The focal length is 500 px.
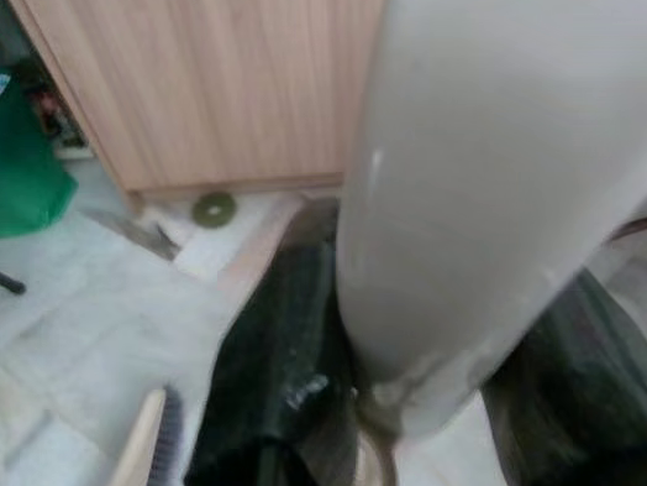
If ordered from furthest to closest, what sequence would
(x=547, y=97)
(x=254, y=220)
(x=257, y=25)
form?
(x=254, y=220) > (x=257, y=25) > (x=547, y=97)

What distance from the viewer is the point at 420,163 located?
0.07m

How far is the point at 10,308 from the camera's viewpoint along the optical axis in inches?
38.50

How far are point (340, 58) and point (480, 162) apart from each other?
0.80 m

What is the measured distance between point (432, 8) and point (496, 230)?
0.03m

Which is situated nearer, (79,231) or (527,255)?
(527,255)

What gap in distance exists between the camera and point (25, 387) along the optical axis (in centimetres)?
88.2

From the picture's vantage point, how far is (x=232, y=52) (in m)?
0.80

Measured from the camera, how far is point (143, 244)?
1.06m

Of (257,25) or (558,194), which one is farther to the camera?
(257,25)

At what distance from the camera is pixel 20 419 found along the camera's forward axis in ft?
2.79

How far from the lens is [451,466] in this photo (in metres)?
0.75

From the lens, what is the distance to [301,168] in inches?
39.70

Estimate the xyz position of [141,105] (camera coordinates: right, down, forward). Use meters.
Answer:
(-0.316, -0.239, 0.879)

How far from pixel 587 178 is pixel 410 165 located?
22 millimetres

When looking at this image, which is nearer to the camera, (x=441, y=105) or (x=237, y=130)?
(x=441, y=105)

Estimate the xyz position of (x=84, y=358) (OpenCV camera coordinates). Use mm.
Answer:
(-420, 202, 905)

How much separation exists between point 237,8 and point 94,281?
593 mm

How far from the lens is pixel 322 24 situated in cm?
76.7

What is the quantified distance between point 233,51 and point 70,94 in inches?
11.59

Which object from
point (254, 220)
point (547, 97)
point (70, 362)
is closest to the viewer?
point (547, 97)

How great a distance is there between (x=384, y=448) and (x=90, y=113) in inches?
37.02

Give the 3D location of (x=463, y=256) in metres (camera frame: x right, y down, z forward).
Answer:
(0.020, 0.002, 0.071)
